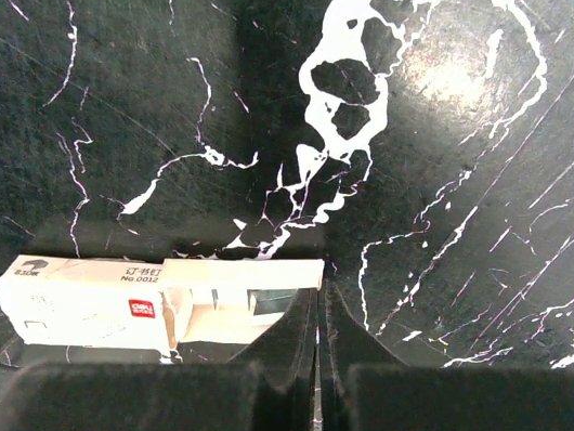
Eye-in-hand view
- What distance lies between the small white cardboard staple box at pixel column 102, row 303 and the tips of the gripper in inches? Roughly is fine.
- Roughly 3 in
